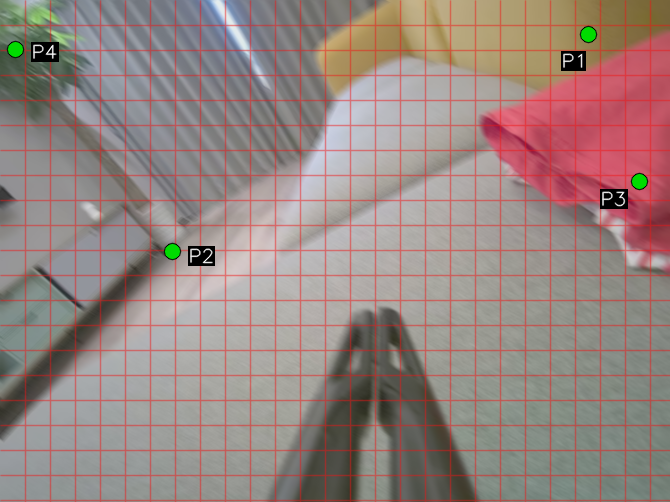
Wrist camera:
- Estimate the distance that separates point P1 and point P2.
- Just about 10 ft.
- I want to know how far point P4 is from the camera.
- I'd estimate 9 ft.
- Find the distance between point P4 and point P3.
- Just about 12 ft.
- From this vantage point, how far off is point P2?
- It's about 10 ft away.
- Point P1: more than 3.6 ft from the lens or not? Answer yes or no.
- no
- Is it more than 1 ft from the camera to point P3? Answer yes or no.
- no
